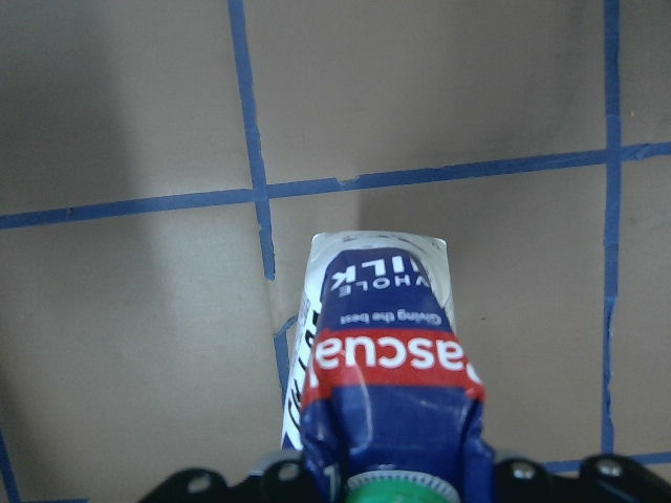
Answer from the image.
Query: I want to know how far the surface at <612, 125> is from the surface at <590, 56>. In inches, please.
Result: approximately 1.9 inches
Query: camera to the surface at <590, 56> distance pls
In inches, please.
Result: approximately 12.6 inches
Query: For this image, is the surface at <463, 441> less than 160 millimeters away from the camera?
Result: yes
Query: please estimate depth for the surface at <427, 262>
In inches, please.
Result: approximately 8.8 inches
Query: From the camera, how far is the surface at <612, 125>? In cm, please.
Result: approximately 32.9 centimeters
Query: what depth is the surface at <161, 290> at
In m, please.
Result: approximately 0.362 meters
